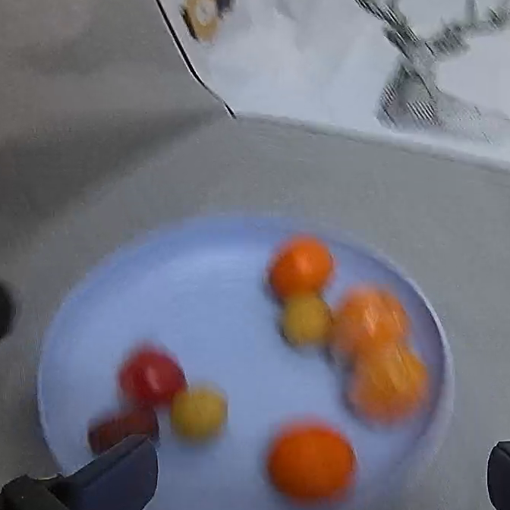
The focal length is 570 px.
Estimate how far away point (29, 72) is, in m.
0.29
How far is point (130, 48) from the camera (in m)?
0.37
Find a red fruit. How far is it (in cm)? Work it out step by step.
Pixel: (149, 378)
Endpoints: (130, 399), (172, 357)
Size in pixels = √((172 - 130)² + (399 - 357)²) = 59 px
Actual size ≈ 2.8 cm
Depth = focal length × actual size / size in pixels = 570 × 2.8 / 59 = 27.1 cm
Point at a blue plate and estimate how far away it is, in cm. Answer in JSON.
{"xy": [191, 292], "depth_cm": 31.0}
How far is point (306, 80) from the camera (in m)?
0.50
